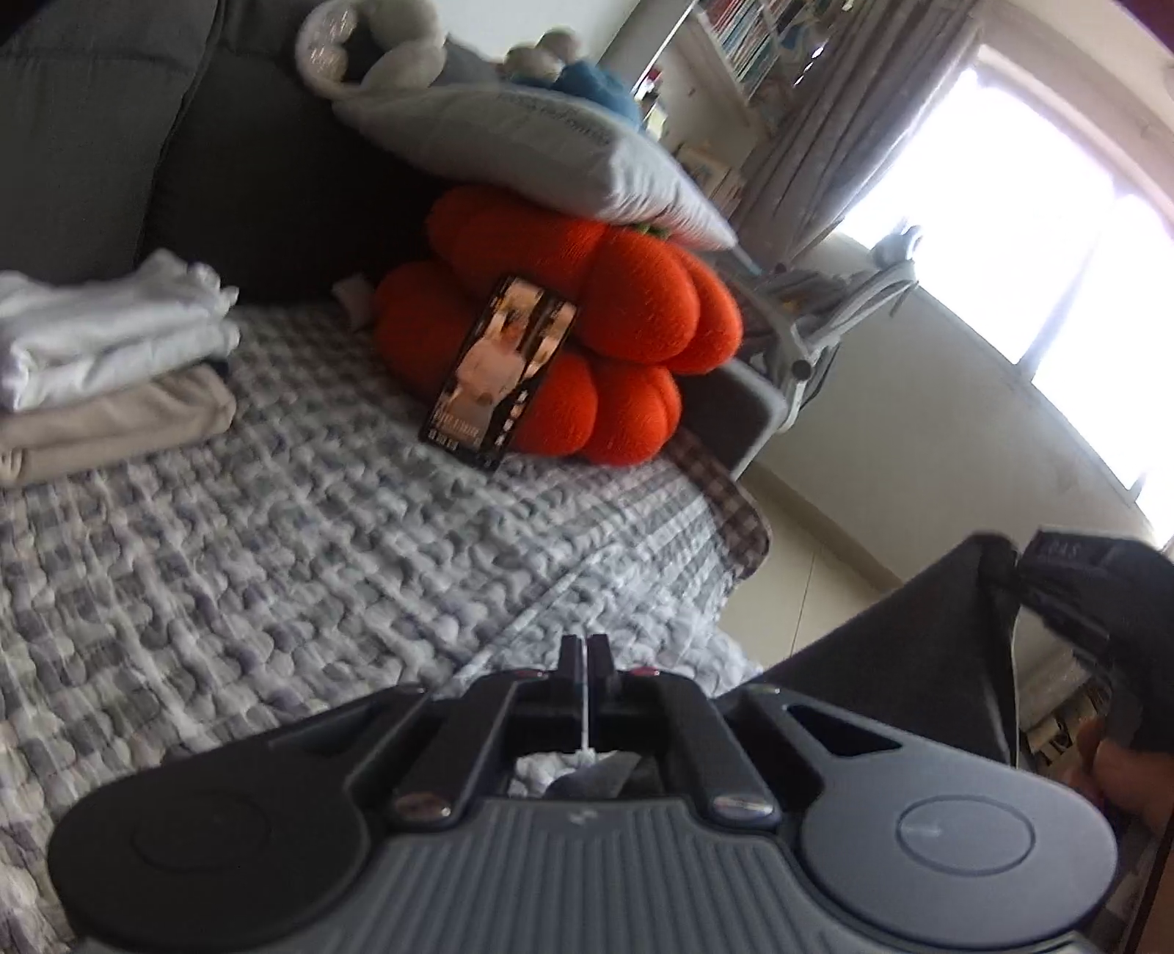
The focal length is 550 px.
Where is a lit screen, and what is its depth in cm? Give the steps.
Pixel: (500, 368)
Endpoints: (459, 352), (535, 390)
Size in pixels = √((535 - 459)² + (390 - 352)²) = 85 px
True size ≈ 6.8 cm
Depth = focal length × true size / size in pixels = 550 × 6.8 / 85 = 44.0 cm
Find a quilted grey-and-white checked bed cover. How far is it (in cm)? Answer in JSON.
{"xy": [294, 529], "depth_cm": 28.2}
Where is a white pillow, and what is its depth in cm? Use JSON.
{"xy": [529, 155], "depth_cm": 37.0}
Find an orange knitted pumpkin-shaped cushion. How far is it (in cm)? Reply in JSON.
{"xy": [588, 323], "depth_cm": 44.2}
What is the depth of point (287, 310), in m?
0.46
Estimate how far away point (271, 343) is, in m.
0.40
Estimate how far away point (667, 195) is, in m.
0.43
